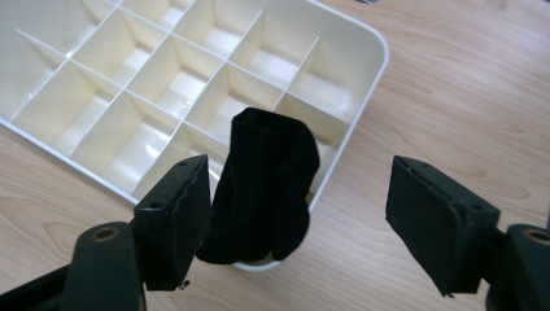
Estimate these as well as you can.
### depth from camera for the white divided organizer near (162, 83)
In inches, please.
10.6 in

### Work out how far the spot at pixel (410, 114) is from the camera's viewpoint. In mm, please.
280 mm

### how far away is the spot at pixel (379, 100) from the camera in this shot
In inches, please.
11.2 in

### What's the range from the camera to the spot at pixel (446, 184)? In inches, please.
3.0 in

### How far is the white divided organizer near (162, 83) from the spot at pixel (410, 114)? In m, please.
0.244 m

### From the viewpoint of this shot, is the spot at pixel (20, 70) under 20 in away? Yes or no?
yes

